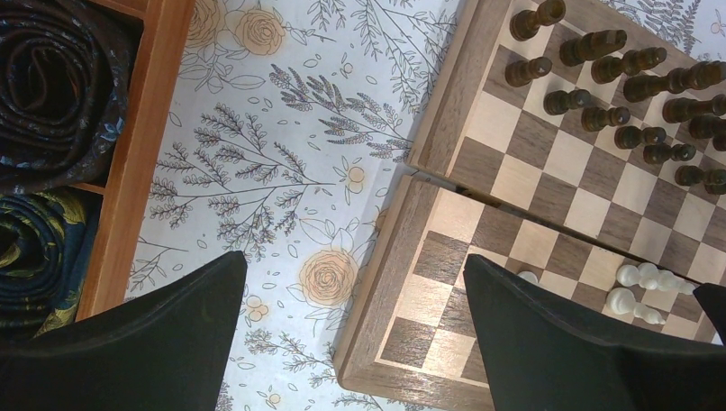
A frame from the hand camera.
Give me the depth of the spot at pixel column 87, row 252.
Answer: Looking through the camera, the spot at pixel column 87, row 252 is about 17.8 cm away.
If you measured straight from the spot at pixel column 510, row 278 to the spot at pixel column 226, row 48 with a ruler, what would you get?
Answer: The segment joining the spot at pixel column 510, row 278 and the spot at pixel column 226, row 48 has a length of 20.6 cm.
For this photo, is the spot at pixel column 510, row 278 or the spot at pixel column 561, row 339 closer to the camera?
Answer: The nearer to the camera, of the spot at pixel column 510, row 278 and the spot at pixel column 561, row 339, is the spot at pixel column 561, row 339.
